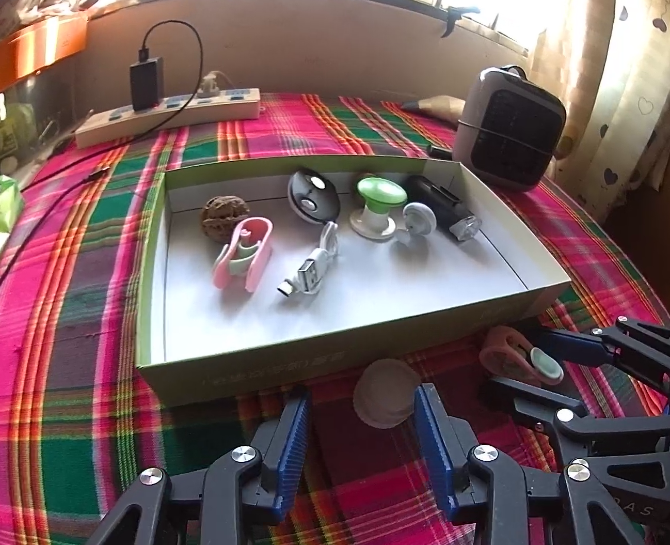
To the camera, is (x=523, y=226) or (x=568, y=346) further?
(x=523, y=226)

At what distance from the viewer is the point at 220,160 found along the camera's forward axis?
0.883 feet

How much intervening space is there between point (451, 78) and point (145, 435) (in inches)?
28.54

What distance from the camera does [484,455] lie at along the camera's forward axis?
2.67 inches

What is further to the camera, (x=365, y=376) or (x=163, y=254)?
(x=163, y=254)

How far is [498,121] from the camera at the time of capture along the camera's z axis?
0.884 feet

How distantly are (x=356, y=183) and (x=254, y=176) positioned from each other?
75 millimetres

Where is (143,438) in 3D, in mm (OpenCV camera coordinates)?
(-85, 67, 106)

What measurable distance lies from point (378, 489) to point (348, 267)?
0.124 meters

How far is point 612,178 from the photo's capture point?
625mm

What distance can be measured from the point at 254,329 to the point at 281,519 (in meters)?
0.099

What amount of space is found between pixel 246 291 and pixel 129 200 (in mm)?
149

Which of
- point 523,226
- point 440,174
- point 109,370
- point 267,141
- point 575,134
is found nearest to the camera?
point 109,370

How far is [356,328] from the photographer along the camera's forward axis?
116 mm

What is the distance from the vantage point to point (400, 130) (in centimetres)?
40.4

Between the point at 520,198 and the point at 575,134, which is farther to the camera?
the point at 575,134

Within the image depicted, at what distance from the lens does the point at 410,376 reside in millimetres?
128

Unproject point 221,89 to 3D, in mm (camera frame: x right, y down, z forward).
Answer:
(-178, -286, 412)

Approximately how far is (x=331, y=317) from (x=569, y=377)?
0.521ft

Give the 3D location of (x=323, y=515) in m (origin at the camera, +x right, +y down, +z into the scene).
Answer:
(-0.007, 0.093, 0.096)

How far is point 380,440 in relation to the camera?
0.122 meters

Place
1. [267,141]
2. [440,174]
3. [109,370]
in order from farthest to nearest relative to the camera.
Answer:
[267,141]
[440,174]
[109,370]

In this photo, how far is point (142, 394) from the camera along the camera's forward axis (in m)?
0.119
